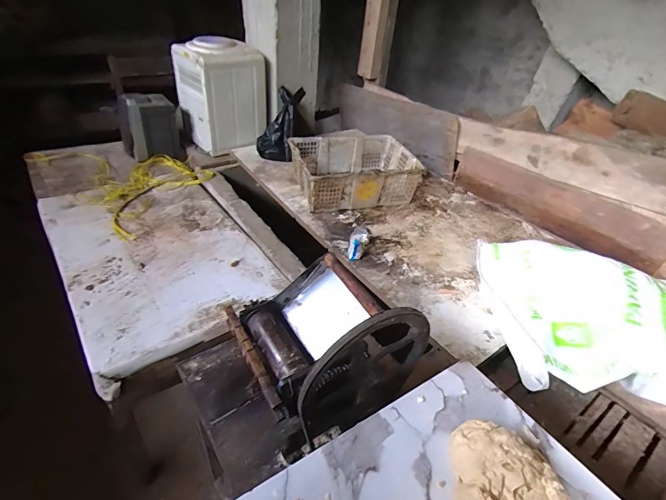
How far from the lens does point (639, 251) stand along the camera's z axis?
1242mm

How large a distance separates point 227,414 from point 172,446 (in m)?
0.71

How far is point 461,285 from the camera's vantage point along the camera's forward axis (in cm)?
114.3

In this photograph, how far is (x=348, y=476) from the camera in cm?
48.9

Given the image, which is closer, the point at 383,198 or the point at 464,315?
the point at 464,315

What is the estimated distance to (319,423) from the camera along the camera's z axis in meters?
0.68

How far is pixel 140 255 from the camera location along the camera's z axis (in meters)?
1.18

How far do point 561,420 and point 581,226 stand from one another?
2.365 feet

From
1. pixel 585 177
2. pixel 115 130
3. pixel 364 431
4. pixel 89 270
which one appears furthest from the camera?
pixel 115 130

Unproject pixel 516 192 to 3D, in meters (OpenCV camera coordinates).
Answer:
(0.755, -0.234, 1.514)

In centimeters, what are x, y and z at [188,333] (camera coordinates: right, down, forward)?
(-37.3, 21.6, 95.3)

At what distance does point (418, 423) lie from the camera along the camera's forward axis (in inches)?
21.86

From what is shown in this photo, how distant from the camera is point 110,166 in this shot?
159.2 centimetres

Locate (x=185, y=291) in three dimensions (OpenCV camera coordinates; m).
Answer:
(-0.421, 0.117, 1.052)

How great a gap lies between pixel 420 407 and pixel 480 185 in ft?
4.16

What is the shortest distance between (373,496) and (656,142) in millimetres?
1984

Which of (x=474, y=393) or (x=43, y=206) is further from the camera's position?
(x=43, y=206)

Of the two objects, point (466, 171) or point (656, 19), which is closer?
point (466, 171)

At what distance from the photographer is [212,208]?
141.2 centimetres

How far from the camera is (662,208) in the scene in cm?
117.2

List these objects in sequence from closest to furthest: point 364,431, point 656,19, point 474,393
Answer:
point 364,431 < point 474,393 < point 656,19

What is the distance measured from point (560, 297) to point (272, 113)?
4.676 feet

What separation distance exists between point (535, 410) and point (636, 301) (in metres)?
0.39
